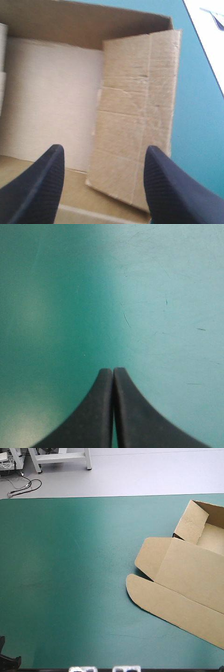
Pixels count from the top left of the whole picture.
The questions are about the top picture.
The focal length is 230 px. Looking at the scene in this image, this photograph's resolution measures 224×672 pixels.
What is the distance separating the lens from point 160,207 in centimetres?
9.7

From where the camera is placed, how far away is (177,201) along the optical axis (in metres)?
0.077

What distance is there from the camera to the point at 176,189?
0.082 metres

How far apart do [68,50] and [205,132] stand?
8.69 inches

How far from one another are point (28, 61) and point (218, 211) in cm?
32.2

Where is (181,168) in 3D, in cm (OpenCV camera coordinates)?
(9.3, 7.5, 31.8)

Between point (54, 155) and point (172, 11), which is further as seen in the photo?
point (172, 11)

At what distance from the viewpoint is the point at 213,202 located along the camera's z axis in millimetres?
75

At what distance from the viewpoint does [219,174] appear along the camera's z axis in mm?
315

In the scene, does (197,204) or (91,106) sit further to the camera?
(91,106)

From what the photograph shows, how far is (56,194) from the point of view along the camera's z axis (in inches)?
4.22

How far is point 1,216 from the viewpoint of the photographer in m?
0.061

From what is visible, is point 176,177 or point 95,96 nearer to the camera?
point 176,177

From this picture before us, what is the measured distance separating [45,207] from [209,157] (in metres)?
0.275

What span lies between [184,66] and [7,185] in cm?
29.0

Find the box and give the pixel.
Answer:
(48, 98)

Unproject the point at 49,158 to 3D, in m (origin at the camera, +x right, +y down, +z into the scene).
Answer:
(-0.027, 0.020, 0.100)

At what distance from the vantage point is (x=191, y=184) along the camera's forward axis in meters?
0.086
